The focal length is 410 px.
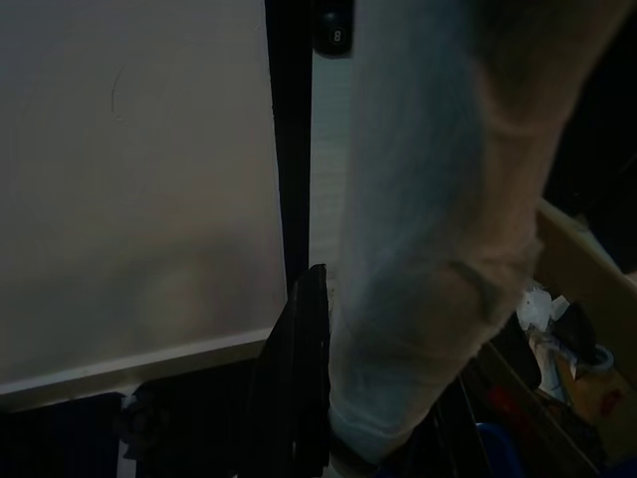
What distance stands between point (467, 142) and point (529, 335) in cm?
78.1

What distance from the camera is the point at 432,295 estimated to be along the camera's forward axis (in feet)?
0.21

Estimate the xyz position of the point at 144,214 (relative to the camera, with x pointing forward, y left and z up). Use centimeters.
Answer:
(44.8, 19.2, 2.5)

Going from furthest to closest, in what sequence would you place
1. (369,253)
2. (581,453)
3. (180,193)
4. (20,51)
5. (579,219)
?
(579,219)
(581,453)
(180,193)
(20,51)
(369,253)

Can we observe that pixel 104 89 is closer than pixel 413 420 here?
No

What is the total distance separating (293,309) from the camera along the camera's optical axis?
0.08 metres

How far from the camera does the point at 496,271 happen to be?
6.3 cm

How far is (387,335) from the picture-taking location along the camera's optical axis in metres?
0.07

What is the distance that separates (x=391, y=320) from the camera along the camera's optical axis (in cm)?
6.6

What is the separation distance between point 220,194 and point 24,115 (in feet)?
0.61

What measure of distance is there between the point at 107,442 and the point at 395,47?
82.2 cm

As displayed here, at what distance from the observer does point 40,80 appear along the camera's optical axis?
31.8 centimetres

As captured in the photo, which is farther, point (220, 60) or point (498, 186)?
point (220, 60)

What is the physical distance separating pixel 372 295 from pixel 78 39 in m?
0.34

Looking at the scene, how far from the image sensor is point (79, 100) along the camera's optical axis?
33.6 centimetres

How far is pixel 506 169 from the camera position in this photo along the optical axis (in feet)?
0.25

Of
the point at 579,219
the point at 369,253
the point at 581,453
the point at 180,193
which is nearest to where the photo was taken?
the point at 369,253

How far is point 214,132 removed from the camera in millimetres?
391

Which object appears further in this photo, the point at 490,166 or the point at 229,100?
the point at 229,100

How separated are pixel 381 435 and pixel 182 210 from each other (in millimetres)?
428

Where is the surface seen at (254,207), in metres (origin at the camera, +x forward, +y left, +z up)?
(0.479, 0.076, 0.035)

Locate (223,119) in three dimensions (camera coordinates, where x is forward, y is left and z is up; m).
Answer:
(0.381, 0.089, 0.110)
